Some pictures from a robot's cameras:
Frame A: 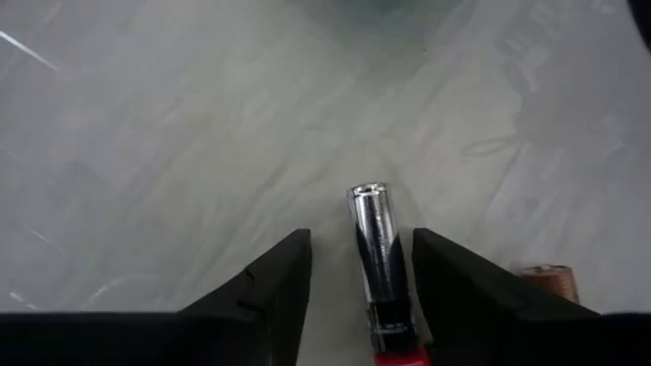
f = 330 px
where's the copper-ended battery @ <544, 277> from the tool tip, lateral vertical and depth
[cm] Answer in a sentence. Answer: Travel 5.2 cm to the right, 0.1 cm down and 1.8 cm back.
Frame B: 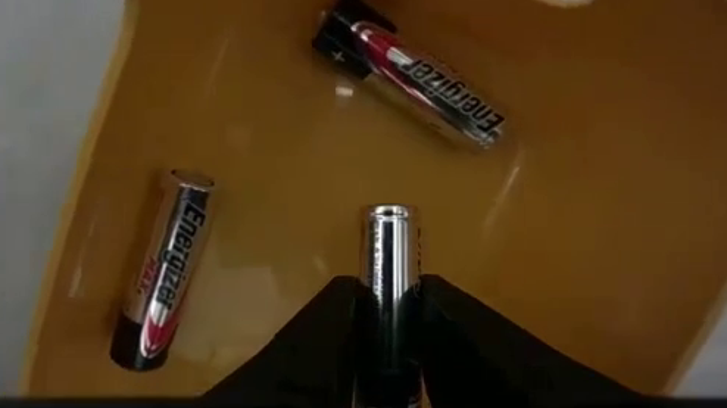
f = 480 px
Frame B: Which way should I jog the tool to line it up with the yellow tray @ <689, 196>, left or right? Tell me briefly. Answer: Right for the yellow tray @ <689, 196>.
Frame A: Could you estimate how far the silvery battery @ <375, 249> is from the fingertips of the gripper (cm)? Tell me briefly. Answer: About 1.8 cm straight-line.
